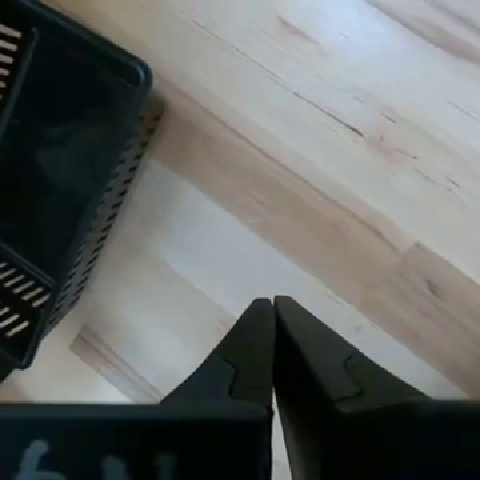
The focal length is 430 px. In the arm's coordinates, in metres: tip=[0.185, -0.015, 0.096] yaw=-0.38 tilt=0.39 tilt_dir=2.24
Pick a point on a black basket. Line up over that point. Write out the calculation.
Black basket: pixel (27, 112)
Going straight down, the gripper lands at: (327, 248)
Error right in the picture ~ -0.165 m
Error up in the picture ~ 0.068 m
Picture right, in the arm's axes = (cos(yaw), sin(yaw)) = (cos(-0.38), sin(-0.38)) = (0.929, -0.371)
Picture up, in the arm's axes = (-sin(yaw), cos(yaw)) = (0.371, 0.929)
Move = error right * picture right + error up * picture up = -0.165 * (0.929, -0.371) + 0.068 * (0.371, 0.929) = (-0.128, 0.124) m
New position = tip + move = (0.185, -0.015) + (-0.128, 0.124) = (0.057, 0.109) m
Length of the move = sqrt((-0.128)**2 + 0.124**2) = 0.178 m
Lined up before the move (within 0.02 m)? 0.178 >= 0.02, so no
